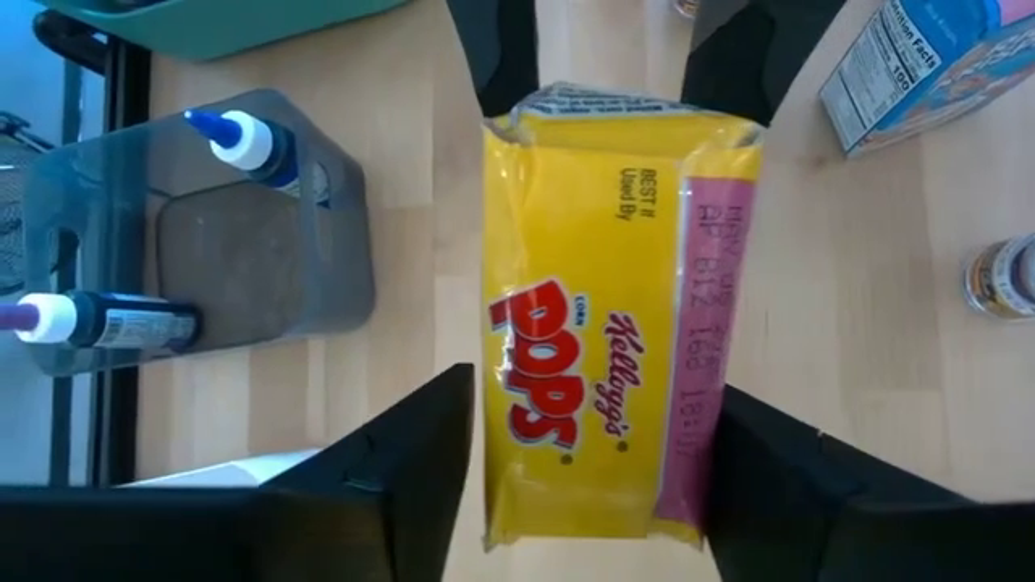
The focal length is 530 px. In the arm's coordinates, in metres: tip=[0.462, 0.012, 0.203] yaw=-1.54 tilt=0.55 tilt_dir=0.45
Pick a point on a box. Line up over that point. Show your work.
Box: at (940, 55)
Where the gripper would land: (570, 387)
Offset right in the image ≈ 0.123 m
Offset up in the image ≈ 0.116 m
Image right, in the arm's axes = (cos(yaw), sin(yaw)) = (cos(-1.54), sin(-1.54)) = (0.031, -1.000)
Image up, in the arm's axes = (-sin(yaw), cos(yaw)) = (1.000, 0.031)
Move = offset right * image right + offset up * image up = 0.123 * (0.031, -1.000) + 0.116 * (1.000, 0.031) = (0.120, -0.119) m
New position = tip + move = (0.462, 0.012) + (0.120, -0.119) = (0.582, -0.107) m
Length of the move = sqrt(0.120^2 + (-0.119)^2) = 0.169 m
Lined up to begin with (within 0.02 m)? 0.169 >= 0.02, so no
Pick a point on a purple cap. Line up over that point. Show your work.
Purple cap: at (20, 316)
Where the gripper would land: (570, 387)
Offset right in the image ≈ -0.315 m
Offset up in the image ≈ 0.034 m
Image right, in the arm's axes = (cos(yaw), sin(yaw)) = (cos(-1.54), sin(-1.54)) = (0.031, -1.000)
Image up, in the arm's axes = (-sin(yaw), cos(yaw)) = (1.000, 0.031)
Move = offset right * image right + offset up * image up = -0.315 * (0.031, -1.000) + 0.034 * (1.000, 0.031) = (0.024, 0.316) m
New position = tip + move = (0.462, 0.012) + (0.024, 0.316) = (0.486, 0.328) m
Length of the move = sqrt(0.024^2 + 0.316^2) = 0.317 m
Lined up to begin with (within 0.02 m)? 0.317 >= 0.02, so no
